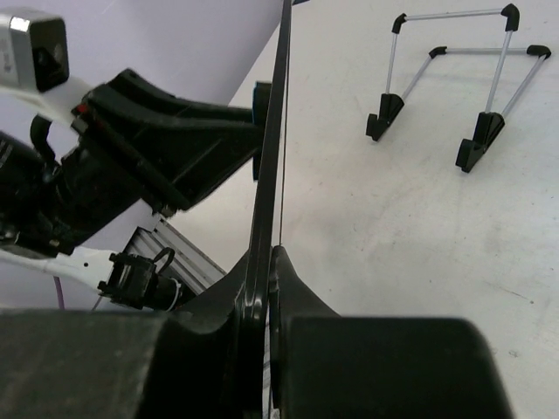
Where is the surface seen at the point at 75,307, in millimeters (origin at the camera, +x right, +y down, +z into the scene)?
(-512, 234, 849)

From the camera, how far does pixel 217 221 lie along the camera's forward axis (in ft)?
2.255

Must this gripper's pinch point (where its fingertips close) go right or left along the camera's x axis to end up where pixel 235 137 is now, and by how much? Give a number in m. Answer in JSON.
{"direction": "left", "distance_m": 0.025}

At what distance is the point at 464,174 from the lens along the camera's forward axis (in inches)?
15.57

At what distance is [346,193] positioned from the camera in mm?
500

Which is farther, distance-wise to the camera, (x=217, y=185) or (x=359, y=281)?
(x=359, y=281)

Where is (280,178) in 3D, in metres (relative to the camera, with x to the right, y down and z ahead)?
(0.002, -0.064, 0.613)

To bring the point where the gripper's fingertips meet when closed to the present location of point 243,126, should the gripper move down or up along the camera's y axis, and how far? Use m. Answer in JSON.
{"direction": "up", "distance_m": 0.080}

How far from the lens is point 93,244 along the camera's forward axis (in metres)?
0.844

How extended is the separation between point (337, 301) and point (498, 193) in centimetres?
21.8

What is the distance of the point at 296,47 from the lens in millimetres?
798

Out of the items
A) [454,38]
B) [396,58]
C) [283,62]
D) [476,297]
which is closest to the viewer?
[283,62]

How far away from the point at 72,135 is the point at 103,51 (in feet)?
0.654

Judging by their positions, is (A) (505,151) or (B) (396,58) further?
(B) (396,58)

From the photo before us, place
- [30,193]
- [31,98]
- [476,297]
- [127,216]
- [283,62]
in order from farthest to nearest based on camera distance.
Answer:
1. [127,216]
2. [476,297]
3. [30,193]
4. [31,98]
5. [283,62]

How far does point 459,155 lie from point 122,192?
34.7 cm

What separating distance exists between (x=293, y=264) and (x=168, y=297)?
9.96 inches

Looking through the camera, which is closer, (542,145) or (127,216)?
(542,145)

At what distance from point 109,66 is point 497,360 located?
869 millimetres

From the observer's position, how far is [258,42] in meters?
0.956

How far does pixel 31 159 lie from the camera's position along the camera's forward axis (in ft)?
0.826

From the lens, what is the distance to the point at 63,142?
2.445ft

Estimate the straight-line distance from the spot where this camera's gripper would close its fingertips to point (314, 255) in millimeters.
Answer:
343

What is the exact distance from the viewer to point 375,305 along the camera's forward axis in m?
0.395

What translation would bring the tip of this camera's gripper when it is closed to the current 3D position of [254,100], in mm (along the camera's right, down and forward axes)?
(-12, -98, 94)

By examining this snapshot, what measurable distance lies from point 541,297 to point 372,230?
0.190m

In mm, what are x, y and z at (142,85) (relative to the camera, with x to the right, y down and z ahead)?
(-104, -99, 259)
